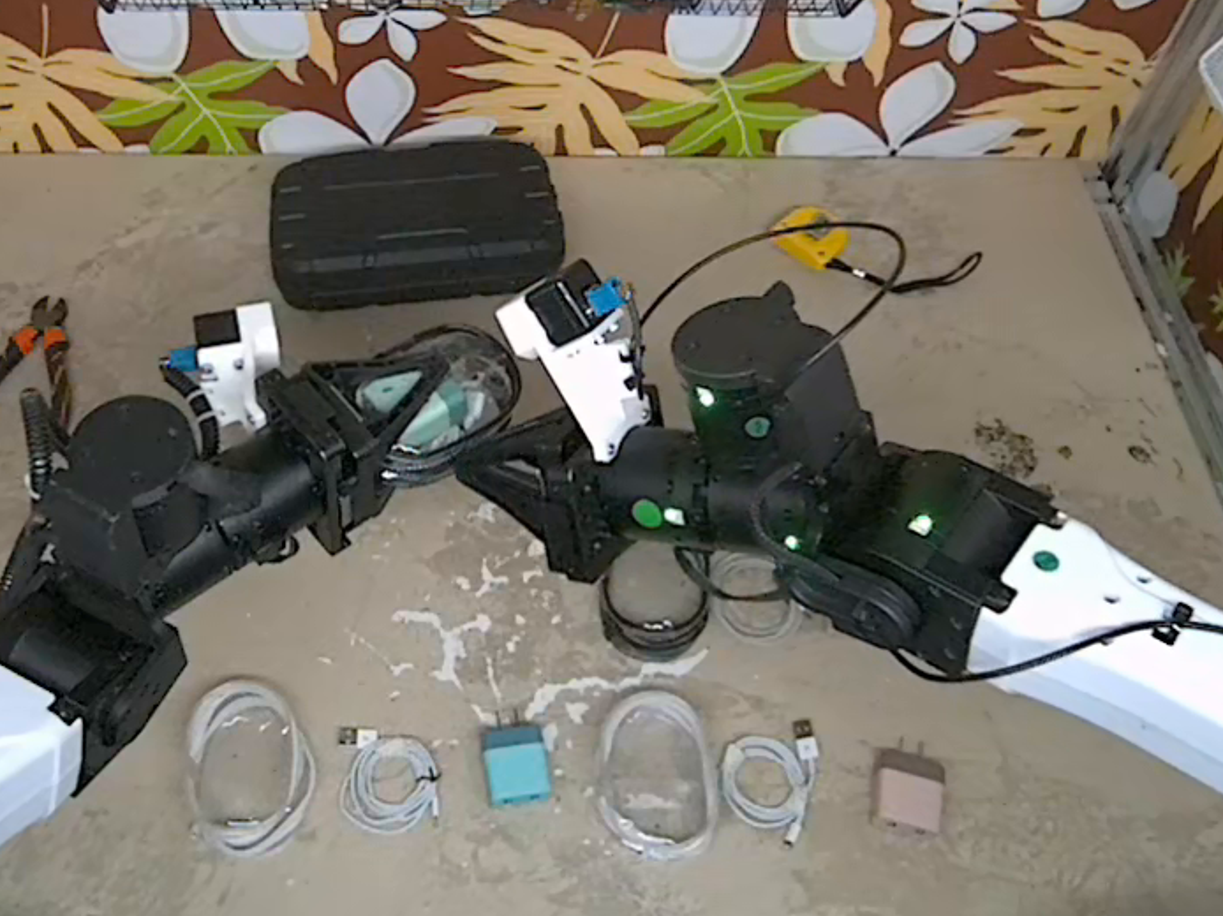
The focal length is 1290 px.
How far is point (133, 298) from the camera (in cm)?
113.6
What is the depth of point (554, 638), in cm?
93.9
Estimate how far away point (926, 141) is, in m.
1.260
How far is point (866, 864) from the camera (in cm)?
84.5
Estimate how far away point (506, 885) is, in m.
0.835
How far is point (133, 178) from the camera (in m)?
1.251
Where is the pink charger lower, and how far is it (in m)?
(910, 784), 0.855 m
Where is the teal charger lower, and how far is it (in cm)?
(517, 760), 86.4 cm
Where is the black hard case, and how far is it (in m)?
(348, 226), 1.117 m
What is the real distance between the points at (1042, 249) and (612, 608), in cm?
57.7
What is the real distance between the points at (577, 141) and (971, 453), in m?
0.460
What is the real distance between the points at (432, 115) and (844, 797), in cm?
69.1
